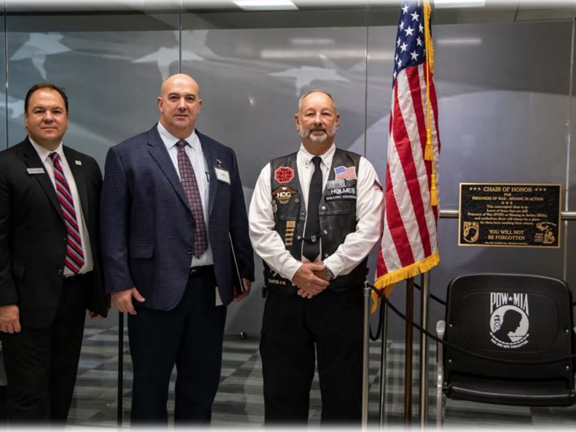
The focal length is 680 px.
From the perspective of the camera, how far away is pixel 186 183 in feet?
10.5

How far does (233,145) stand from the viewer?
425cm

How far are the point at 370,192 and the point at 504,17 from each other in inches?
62.0

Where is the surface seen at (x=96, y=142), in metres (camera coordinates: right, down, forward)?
(-1.24, -0.48, 4.38)

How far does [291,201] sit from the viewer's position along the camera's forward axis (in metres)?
3.17

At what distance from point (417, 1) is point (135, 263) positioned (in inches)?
71.1

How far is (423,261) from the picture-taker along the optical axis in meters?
3.15

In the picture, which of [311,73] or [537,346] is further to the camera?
[311,73]

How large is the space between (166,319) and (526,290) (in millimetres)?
1706

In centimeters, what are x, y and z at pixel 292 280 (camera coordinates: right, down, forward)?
(2, 29, 304)

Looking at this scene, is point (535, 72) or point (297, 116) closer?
point (297, 116)

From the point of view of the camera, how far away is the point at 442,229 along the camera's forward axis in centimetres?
412

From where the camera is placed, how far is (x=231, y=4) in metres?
4.22

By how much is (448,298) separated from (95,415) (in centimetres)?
218

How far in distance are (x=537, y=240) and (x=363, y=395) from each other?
3.43 feet

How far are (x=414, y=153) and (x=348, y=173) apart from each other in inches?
12.7

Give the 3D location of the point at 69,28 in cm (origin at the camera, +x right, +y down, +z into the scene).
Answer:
(-142, -122, 437)

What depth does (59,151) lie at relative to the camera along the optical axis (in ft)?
10.5

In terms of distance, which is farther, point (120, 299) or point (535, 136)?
point (535, 136)

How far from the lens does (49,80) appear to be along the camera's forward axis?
4.40 m

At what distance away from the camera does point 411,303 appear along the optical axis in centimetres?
321
